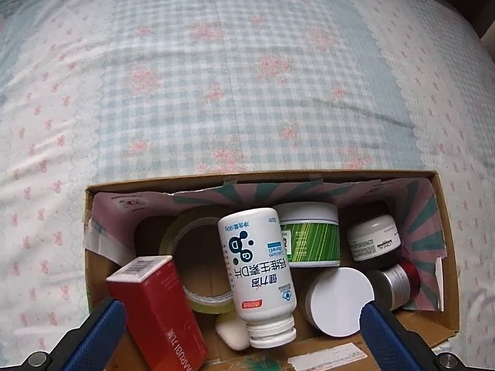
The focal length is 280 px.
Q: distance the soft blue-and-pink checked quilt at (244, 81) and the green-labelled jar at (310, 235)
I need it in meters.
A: 0.21
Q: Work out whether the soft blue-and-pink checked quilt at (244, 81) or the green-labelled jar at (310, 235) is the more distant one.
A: soft blue-and-pink checked quilt
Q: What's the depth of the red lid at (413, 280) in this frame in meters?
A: 0.25
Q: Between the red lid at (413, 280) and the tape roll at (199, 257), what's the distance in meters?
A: 0.23
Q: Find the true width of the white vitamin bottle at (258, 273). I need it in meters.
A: 0.05
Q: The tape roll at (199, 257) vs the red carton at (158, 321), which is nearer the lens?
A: red carton
